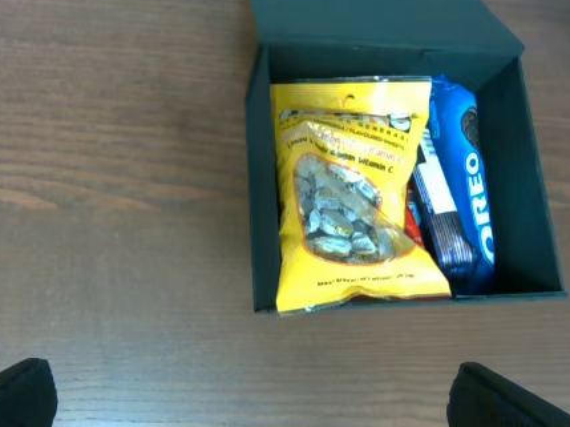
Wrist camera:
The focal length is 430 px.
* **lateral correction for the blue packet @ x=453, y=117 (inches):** right: 6.3
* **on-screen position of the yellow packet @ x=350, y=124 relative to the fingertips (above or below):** above
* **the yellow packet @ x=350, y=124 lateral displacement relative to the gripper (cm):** right: 6.7
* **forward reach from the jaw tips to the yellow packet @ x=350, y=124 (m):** 0.217
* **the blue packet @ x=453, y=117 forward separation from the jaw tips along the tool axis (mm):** 270
